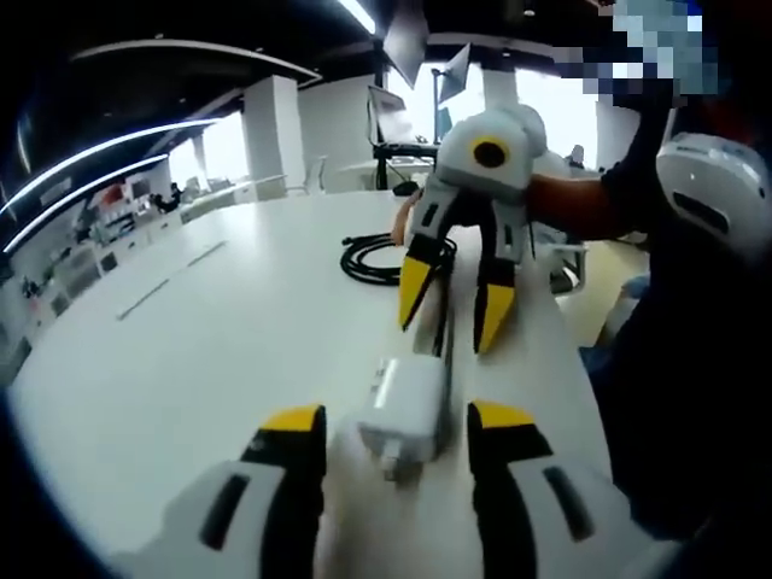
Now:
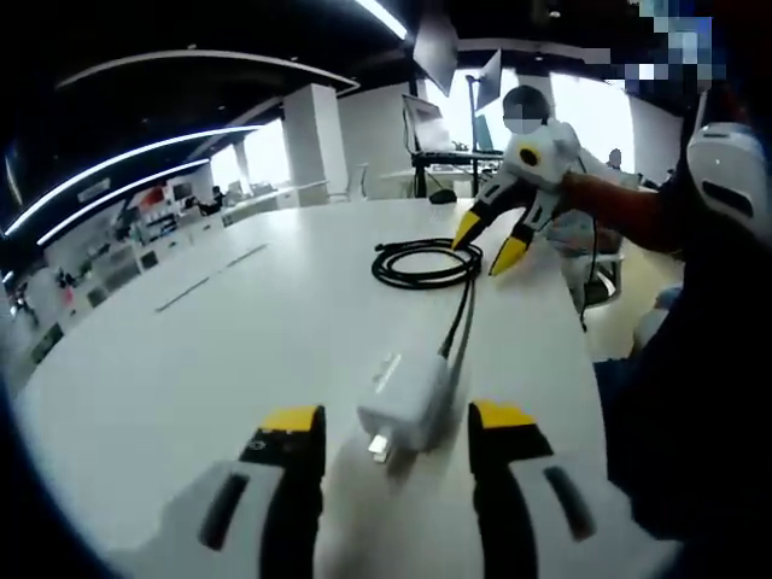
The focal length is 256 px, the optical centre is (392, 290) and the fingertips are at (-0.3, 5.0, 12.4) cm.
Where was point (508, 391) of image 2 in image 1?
[502, 389]
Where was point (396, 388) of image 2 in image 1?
[397, 401]
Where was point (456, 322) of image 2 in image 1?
[443, 321]
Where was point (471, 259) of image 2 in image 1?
[444, 253]
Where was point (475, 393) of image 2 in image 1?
[471, 393]
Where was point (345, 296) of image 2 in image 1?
[315, 294]
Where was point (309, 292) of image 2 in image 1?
[275, 292]
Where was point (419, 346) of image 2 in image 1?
[398, 344]
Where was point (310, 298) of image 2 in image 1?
[277, 298]
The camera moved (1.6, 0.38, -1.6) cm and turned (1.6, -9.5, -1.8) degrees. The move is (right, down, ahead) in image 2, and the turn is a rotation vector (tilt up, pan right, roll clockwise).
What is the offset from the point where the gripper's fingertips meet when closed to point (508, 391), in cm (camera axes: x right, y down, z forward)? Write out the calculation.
In image 1: (502, 389)
Lens distortion: significant, but it mostly cancels in the depth
Without the rotation = (502, 389) rotated by (-1.6, 9.5, 1.8) degrees = (555, 411)
Disparity in x = 555 - 508 = 47 px
Pixels from centre = 555 - 392 = 163 px
Depth = (focal length * move right - pixels from centre * move ahead) / disparity = (256 * 1.6 - 163 * (-1.6)) / 47 = (409.6 - (-260.8)) / 47 = 670.4 / 47 = 14.3 cm
Right of the camera ~ 7.5 cm
Down from the camera ~ 6.5 cm
From the fingertips = (right, down, depth) - fingertips = (7.5, 6.5, 14.3) - (-0.3, 5.0, 12.4) = (7.8, 1.5, 1.9) cm
Between the fingers? no
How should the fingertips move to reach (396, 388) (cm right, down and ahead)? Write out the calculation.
In image 1: (397, 401)
Lens distortion: small
Without the rotation = (397, 401) rotated by (-1.6, 9.5, 1.8) degrees = (437, 412)
Disparity in x = 437 - 396 = 41 px
Pixels from centre = 437 - 392 = 45 px
Depth = (focal length * move right - pixels from centre * move ahead) / disparity = (256 * 1.6 - 45 * (-1.6)) / 41 = (409.6 - (-72)) / 41 = 481.6 / 41 = 11.7 cm
Right of the camera ~ 0.2 cm
Down from the camera ~ 4.8 cm
From the fingertips = (right, down, depth) - fingertips = (0.2, 4.8, 11.7) - (-0.3, 5.0, 12.4) = (0.5, -0.2, -0.7) cm
Between the fingers? yes
